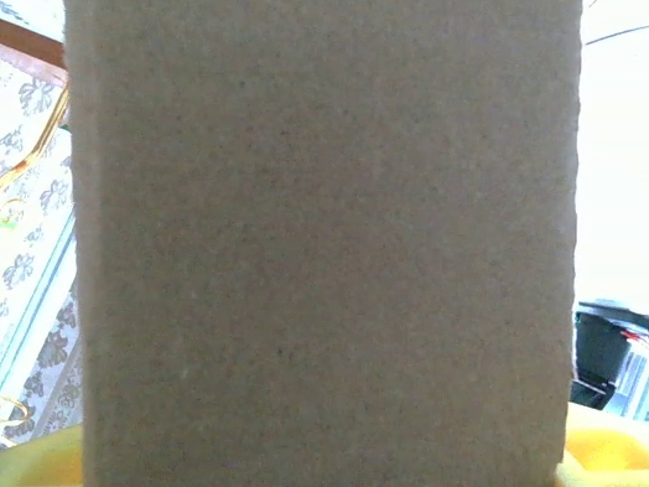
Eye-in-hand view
[request] Where along the depth axis is pixel x=638, y=314, counting from the camera, in mm? Just the number.
[reply] 438
[request] Between pixel x=638, y=314 and pixel x=478, y=91, what's the distance, in mm? Just the number.
[reply] 479
[request] Tell me if pixel x=178, y=98 is farther away than pixel x=593, y=83. Return a boolean.
[reply] false
[request] Guess how far pixel x=65, y=192 is from the lens. [mm] Just the number.
[reply] 836
[request] Let me know the depth of pixel x=370, y=74. [mm] Just the number.
[reply] 50
[request] camera to pixel x=609, y=211 distance pls
[mm] Just the number.
[reply] 206
[request] What's the camera's distance to pixel x=478, y=91, in mm? Just the number.
[reply] 52
